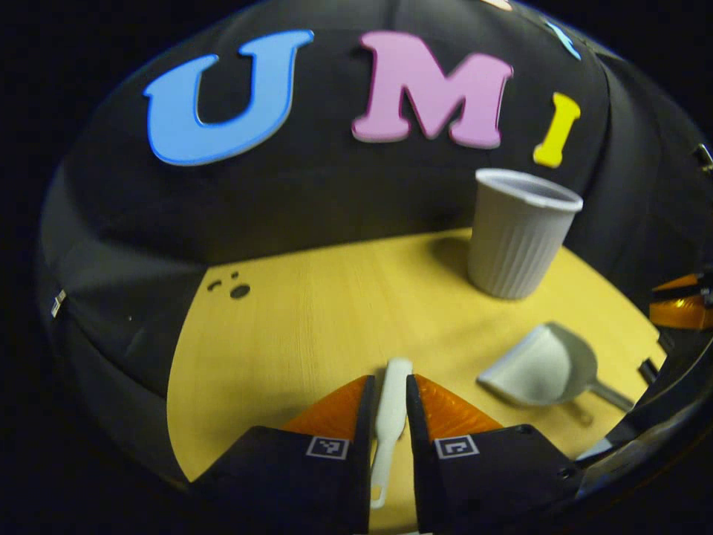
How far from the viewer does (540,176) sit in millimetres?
421

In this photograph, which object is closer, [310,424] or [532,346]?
[310,424]

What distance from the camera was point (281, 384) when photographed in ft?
1.014

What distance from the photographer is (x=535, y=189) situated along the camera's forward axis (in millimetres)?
361

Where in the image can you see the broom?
(388, 413)

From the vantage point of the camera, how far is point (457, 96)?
0.887 feet

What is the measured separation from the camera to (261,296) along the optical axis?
0.467m

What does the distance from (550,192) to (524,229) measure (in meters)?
0.192

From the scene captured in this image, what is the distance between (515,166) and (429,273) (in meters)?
0.342

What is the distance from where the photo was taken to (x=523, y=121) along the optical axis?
0.300 meters

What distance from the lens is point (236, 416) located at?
10.05 inches

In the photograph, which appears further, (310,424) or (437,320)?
(437,320)

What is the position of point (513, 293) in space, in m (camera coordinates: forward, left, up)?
(0.369, -0.289, -0.056)

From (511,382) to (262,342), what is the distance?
0.415m

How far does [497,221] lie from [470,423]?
32.5 cm

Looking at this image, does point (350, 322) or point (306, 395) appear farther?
point (350, 322)

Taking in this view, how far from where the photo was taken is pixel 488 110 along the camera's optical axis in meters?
0.284

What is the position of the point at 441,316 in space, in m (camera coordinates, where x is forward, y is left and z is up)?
(0.396, -0.150, -0.099)
